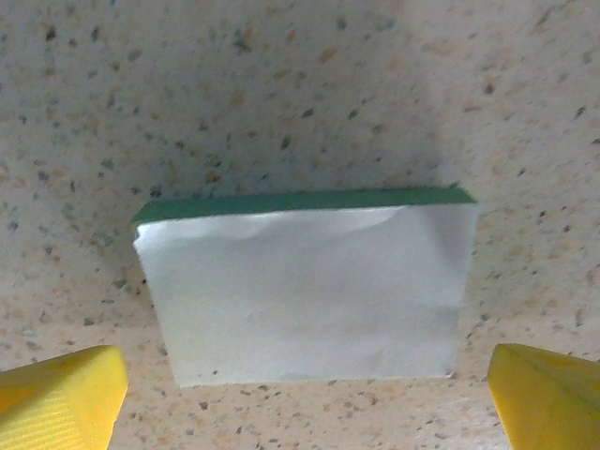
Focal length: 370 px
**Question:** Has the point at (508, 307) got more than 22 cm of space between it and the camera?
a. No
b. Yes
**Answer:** a

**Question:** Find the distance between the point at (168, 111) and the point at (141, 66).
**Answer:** 1.0 cm

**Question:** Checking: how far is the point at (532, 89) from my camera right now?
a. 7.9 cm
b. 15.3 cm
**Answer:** a

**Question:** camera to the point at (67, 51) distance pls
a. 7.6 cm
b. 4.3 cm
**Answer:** a

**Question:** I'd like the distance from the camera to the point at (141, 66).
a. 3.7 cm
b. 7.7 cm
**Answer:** b

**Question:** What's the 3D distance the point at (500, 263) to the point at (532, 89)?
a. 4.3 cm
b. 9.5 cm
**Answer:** a

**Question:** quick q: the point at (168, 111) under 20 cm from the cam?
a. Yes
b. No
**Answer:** a

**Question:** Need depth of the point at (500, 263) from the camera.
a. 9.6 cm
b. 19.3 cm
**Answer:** a

